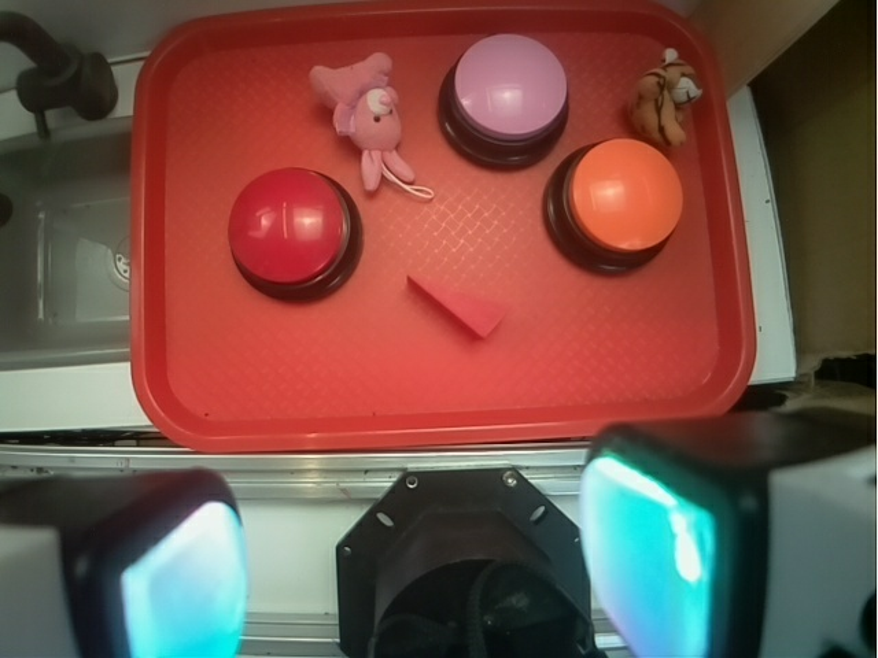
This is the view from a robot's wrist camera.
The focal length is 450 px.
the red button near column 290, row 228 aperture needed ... 8 centimeters
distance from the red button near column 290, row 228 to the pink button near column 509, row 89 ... 16 centimeters
